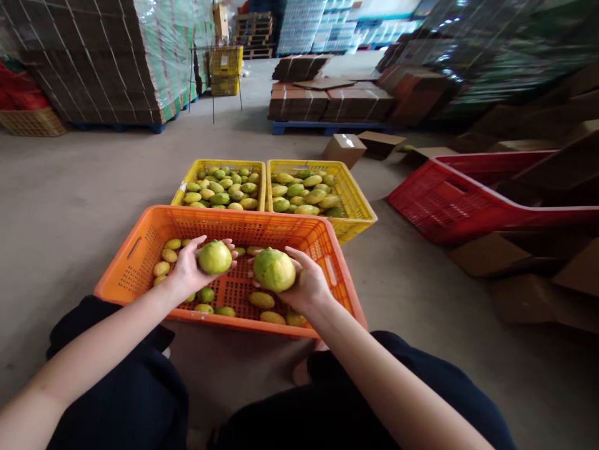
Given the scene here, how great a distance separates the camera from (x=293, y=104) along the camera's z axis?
1.648 metres

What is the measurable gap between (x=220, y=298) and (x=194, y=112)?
2.530 meters

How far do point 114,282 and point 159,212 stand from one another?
325mm

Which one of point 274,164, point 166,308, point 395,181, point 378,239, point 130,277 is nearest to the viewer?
point 166,308

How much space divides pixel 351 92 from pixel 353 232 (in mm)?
1649

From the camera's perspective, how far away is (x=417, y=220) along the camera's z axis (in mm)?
1404

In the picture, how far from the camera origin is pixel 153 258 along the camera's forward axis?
1.994 ft

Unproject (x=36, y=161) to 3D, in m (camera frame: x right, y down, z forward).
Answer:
(-1.981, -0.697, 0.861)

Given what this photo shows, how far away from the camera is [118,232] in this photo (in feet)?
2.341

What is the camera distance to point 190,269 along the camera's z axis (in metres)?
0.274

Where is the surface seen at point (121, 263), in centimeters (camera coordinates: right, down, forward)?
(-45.8, 14.9, 41.1)

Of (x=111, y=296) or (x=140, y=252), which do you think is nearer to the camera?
(x=111, y=296)

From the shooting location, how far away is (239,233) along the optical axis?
752 millimetres

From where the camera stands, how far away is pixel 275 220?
692 mm

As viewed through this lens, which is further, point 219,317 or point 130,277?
point 130,277

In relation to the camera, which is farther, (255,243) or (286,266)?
(255,243)

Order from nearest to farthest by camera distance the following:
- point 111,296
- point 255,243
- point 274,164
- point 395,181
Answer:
point 111,296, point 255,243, point 274,164, point 395,181

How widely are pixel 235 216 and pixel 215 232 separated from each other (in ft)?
0.550

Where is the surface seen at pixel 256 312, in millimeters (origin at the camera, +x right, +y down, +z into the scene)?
(-138, 405, 708)

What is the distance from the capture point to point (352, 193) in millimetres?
1004

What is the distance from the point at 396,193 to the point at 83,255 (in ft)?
5.523

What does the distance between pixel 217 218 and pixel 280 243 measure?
0.323 m

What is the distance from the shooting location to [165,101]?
134.7 cm
